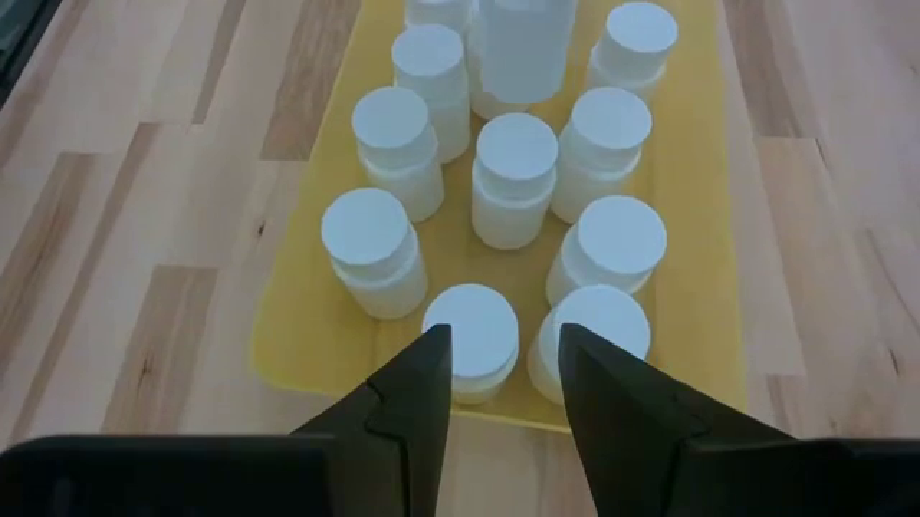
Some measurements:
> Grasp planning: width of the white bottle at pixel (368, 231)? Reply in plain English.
Somewhere near 0.037 metres.
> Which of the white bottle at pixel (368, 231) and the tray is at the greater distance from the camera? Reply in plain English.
That's the tray.
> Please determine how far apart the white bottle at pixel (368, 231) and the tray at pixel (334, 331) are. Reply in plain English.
Around 0.075 metres.
